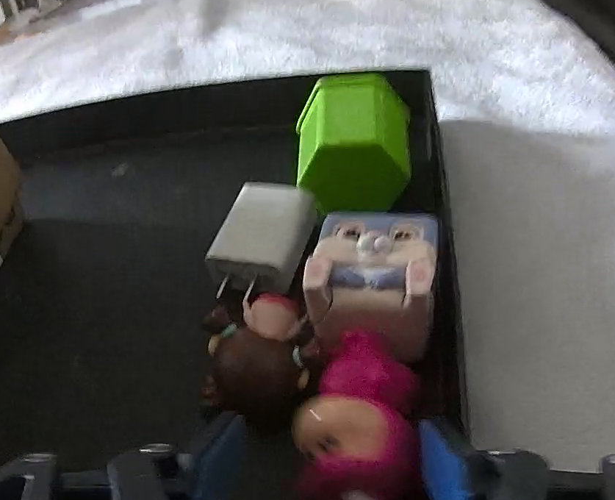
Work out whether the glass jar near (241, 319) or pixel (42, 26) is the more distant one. No glass jar visible
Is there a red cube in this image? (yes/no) No
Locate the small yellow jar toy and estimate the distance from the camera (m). No small yellow jar toy in this image
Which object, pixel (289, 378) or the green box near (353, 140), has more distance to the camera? green box near (353, 140)
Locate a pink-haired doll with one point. (353, 434)
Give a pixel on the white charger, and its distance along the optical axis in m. (261, 235), 0.211 m
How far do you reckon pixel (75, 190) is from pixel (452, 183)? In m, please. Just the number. 0.202
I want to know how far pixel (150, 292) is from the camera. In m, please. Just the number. 0.220
